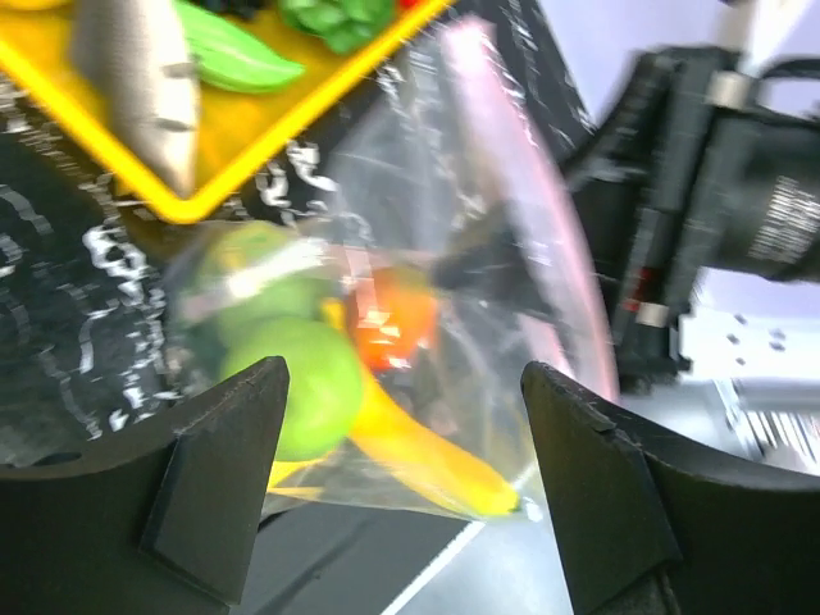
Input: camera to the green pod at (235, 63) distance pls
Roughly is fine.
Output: Its depth is about 0.36 m.
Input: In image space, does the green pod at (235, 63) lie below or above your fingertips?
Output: The green pod at (235, 63) appears above the fingertips in the photo.
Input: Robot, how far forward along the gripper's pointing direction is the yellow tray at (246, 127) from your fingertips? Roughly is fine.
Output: It's 0.29 m.
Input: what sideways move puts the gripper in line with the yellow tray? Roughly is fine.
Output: My estimate is 0.13 m to the left.
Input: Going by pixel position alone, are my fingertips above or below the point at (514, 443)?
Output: In the camera image, the fingertips are above the point at (514, 443).
